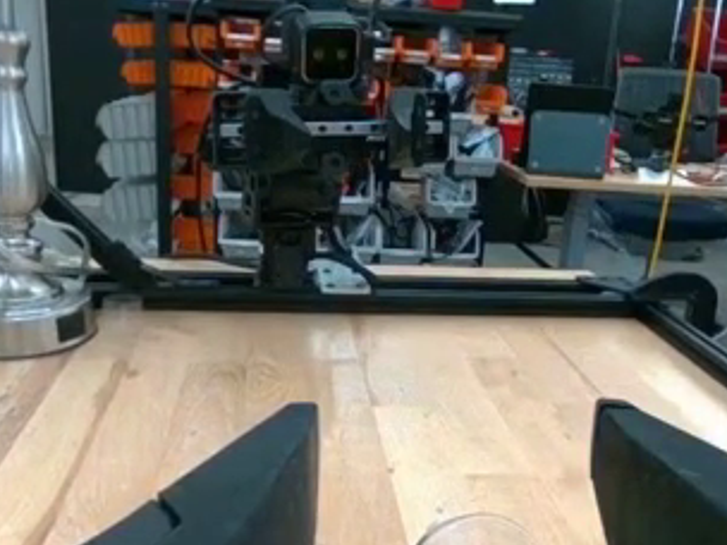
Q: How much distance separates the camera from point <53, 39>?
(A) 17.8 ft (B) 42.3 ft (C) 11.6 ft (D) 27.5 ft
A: C
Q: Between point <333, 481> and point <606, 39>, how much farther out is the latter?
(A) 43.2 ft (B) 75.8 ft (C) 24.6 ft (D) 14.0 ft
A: D
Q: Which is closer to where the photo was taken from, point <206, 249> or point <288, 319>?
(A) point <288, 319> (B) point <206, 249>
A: A
